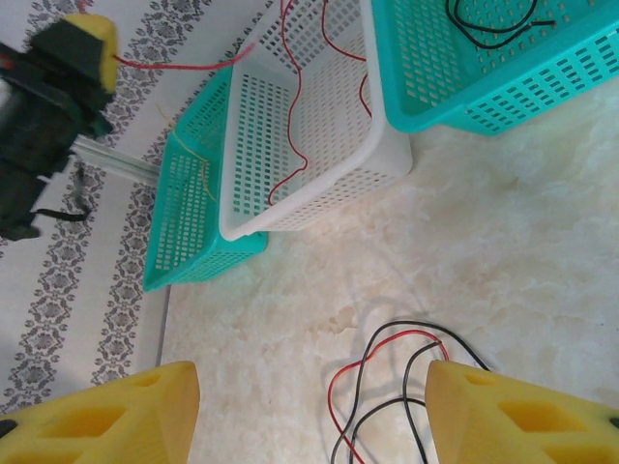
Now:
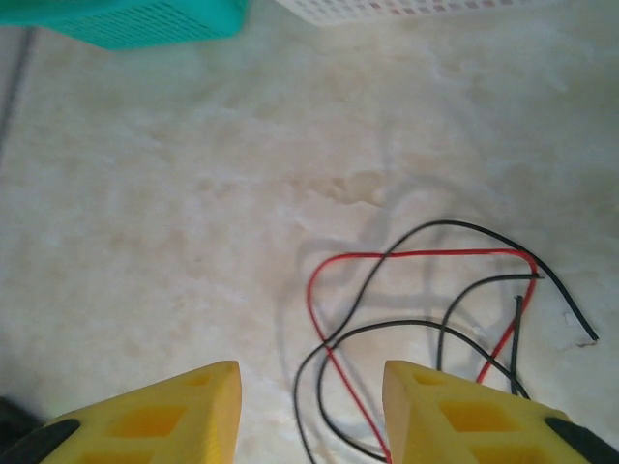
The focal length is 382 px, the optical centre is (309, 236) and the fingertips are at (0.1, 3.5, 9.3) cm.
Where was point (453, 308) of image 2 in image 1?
[406, 382]
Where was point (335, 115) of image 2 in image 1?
[322, 278]
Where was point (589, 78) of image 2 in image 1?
[438, 207]
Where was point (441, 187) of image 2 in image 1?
[384, 302]
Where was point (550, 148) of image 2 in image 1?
[432, 256]
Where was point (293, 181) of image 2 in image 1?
[310, 328]
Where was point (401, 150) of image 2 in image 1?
[359, 286]
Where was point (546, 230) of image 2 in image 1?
[446, 308]
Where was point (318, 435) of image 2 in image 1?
out of view
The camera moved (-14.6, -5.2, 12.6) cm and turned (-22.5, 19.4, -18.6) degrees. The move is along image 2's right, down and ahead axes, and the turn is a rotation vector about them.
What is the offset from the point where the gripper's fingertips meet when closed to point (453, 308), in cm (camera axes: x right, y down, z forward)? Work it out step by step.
Same point in image 1: (406, 382)
Lens distortion: small
With the camera's turn undone = (406, 382) rotated by (22.5, -19.4, 18.6) degrees = (249, 227)
Disparity in x = 249 - 453 = -204 px
Pixels from centre = 249 - 309 = -60 px
Depth = (focal length · move right - pixels from centre · move ahead) / disparity = (382 · (-14.6) - (-60) · 12.6) / (-204) = (-5577.2 - (-756)) / (-204) = -4821.2 / (-204) = 23.6 cm
Right of the camera = (x - centre x) · depth / focal length = (453 - 309) · 23.6 / 382 = 8.9 cm
Down from the camera = (y - centre y) · depth / focal length = (308 - 236) · 23.6 / 382 = 4.4 cm
From the fingertips = (right, down, depth) - fingertips = (8.9, 4.4, 23.6) - (0.1, 3.5, 9.3) = (8.8, 0.9, 14.3) cm
Would closing now pinch that exact spot? no
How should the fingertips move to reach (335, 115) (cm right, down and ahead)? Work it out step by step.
Same point in image 1: (322, 278)
Lens distortion: small
With the camera's turn undone = (322, 278) rotated by (22.5, -19.4, 18.6) degrees = (198, 104)
Disparity in x = 198 - 335 = -137 px
Pixels from centre = 198 - 309 = -111 px
Depth = (focal length · move right - pixels from centre · move ahead) / disparity = (382 · (-14.6) - (-111) · 12.6) / (-137) = (-5577.2 - (-1398.6)) / (-137) = -4178.6 / (-137) = 30.5 cm
Right of the camera = (x - centre x) · depth / focal length = (335 - 309) · 30.5 / 382 = 2.1 cm
Down from the camera = (y - centre y) · depth / focal length = (115 - 236) · 30.5 / 382 = -9.7 cm
From the fingertips = (right, down, depth) - fingertips = (2.1, -9.7, 30.5) - (0.1, 3.5, 9.3) = (2.0, -13.2, 21.2) cm
Would closing now pinch that exact spot? no
